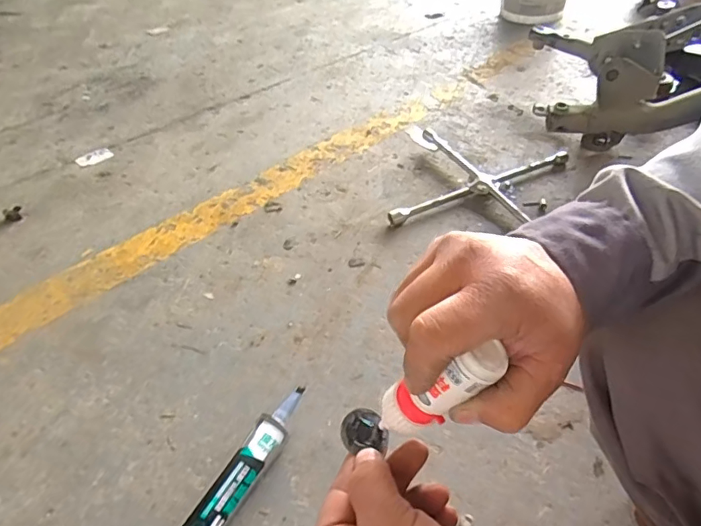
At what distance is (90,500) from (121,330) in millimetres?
276

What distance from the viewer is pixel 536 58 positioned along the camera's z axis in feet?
4.659

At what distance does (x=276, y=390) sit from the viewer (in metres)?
0.755

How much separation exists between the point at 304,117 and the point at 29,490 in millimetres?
974

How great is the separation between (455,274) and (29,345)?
2.811ft

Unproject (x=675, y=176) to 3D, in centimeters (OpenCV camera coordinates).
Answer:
(19.0, -5.0, 28.0)

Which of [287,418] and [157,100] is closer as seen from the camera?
[287,418]

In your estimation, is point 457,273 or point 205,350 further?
point 205,350

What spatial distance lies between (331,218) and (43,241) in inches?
22.70

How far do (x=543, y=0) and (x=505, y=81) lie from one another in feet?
1.338

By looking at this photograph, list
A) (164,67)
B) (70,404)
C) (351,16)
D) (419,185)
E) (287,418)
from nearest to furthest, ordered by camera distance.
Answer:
(287,418) → (70,404) → (419,185) → (164,67) → (351,16)

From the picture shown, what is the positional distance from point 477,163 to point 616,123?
0.949 feet

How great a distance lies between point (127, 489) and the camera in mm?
671

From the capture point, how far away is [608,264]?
0.250 m

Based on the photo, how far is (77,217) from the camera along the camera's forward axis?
1.109 m

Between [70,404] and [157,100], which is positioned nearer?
[70,404]

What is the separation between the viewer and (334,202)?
105.3cm

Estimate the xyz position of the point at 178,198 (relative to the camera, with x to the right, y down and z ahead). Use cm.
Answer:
(-37.0, -13.9, 112.2)

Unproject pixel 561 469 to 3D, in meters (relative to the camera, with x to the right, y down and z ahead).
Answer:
(0.269, 0.262, 0.619)

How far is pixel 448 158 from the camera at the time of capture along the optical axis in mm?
1111

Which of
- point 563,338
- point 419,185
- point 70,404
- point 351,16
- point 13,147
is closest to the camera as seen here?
point 563,338

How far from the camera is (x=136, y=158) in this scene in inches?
49.60

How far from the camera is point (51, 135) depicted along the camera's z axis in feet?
4.527
